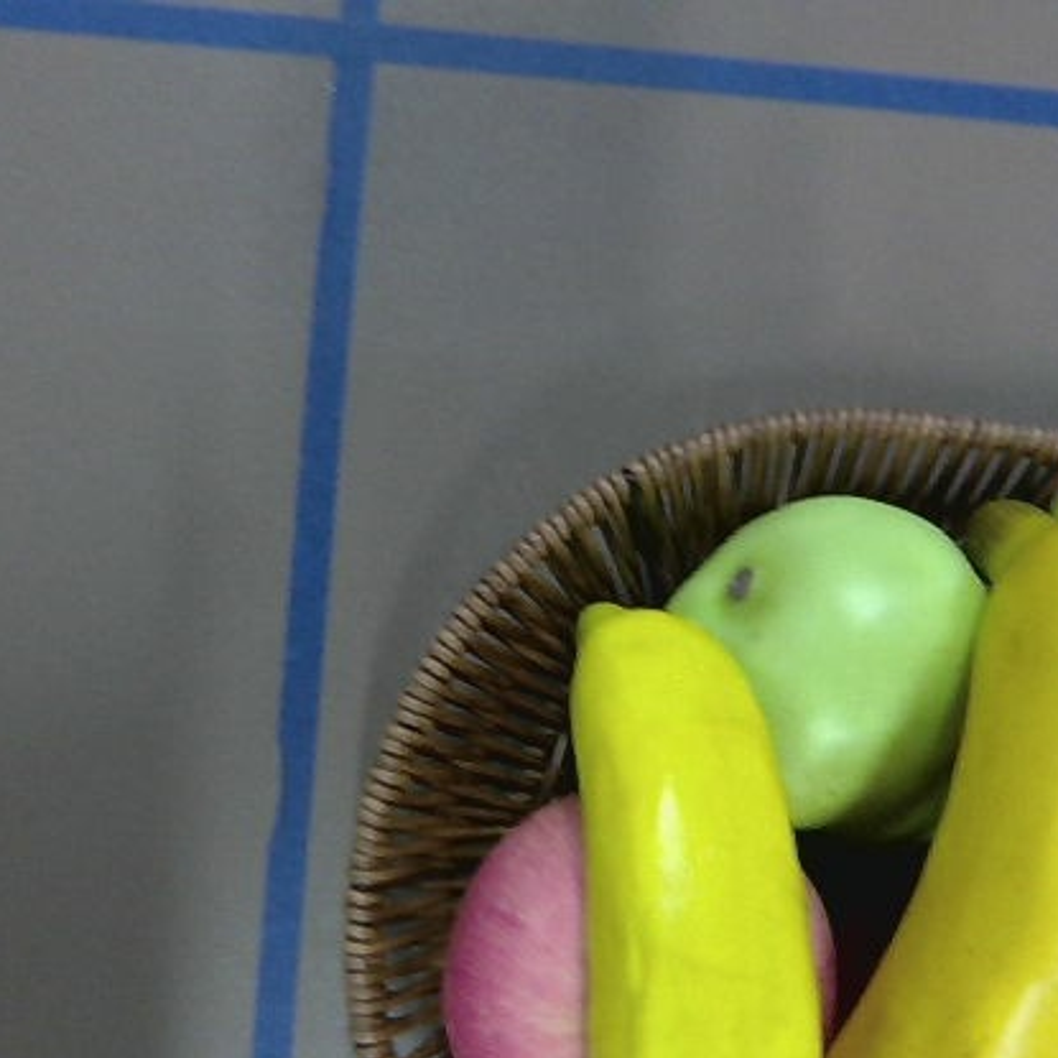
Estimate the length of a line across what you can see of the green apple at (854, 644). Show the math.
Real size ≈ 5.5 cm
Edges: (776, 511), (937, 786)
Size in pixels = √((937 - 776)² + (786 - 511)²) = 319 px
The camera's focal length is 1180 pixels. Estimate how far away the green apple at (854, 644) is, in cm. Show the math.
Depth = focal length · real size / size in pixels = 1180 · 5.5 / 319 = 20.3 cm
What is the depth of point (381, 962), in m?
0.23
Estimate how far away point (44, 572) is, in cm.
27.9
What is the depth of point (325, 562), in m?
0.28
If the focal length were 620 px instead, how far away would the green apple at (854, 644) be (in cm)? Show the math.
Depth = focal length · real size / size in pixels = 620 · 5.5 / 319 = 10.7 cm
